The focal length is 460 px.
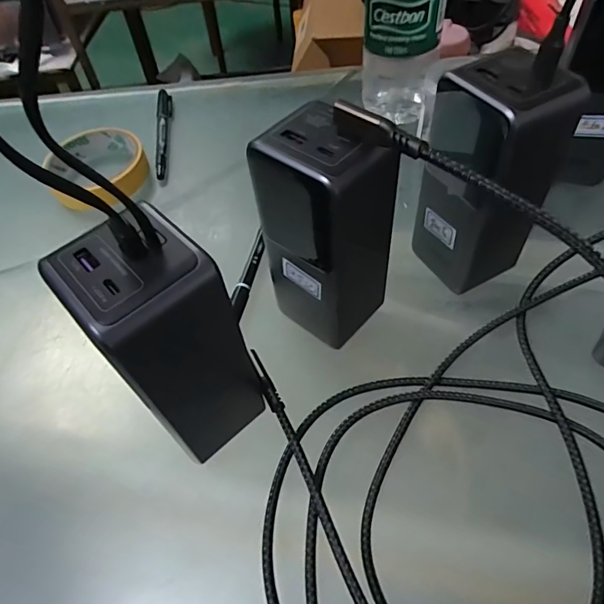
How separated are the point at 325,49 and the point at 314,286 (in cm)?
67.7

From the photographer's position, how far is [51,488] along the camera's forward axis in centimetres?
44.0

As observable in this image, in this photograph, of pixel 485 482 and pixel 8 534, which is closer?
pixel 485 482

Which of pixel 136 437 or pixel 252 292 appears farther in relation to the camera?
pixel 136 437

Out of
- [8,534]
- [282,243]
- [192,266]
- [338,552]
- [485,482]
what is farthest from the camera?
[8,534]

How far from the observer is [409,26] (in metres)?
0.35

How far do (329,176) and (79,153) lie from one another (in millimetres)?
325

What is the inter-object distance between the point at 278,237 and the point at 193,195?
0.605 feet

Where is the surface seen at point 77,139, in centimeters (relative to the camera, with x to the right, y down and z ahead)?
(-20.1, -14.6, 41.2)

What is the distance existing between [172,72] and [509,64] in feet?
4.83

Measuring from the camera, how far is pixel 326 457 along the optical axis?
0.23 m

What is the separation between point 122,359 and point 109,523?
1.338 ft

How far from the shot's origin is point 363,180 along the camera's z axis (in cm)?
19.3

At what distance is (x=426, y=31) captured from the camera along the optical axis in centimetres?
35.9

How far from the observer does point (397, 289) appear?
38.2cm

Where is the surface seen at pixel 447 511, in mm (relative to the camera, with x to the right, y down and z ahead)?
(114, 164, 359)

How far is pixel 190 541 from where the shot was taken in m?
0.51

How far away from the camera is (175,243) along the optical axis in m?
0.16

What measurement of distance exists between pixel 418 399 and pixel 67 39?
4.025 feet

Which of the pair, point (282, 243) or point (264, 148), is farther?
point (282, 243)

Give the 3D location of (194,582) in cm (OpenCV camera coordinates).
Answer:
(-11.9, 31.2, 50.9)

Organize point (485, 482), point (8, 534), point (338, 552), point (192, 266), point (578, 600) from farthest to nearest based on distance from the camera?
point (8, 534) > point (485, 482) > point (578, 600) > point (338, 552) > point (192, 266)

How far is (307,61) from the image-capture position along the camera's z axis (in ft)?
2.58
